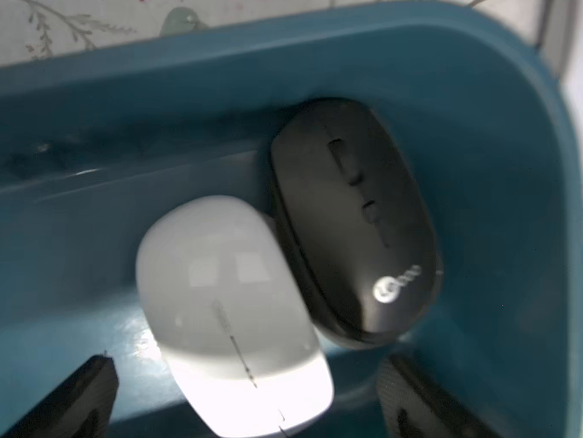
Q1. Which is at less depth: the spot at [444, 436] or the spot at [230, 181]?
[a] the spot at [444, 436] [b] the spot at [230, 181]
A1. a

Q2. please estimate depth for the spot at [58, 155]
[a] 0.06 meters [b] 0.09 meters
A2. b

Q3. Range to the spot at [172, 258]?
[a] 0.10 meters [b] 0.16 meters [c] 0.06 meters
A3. a

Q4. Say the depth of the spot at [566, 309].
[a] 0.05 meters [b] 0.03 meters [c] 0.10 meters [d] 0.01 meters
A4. c

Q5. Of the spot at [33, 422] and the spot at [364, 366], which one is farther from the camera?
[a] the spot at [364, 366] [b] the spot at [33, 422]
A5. a

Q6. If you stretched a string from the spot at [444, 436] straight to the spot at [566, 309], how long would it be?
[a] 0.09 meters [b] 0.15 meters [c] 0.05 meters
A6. c

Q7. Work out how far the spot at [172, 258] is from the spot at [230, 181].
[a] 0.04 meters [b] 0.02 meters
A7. a

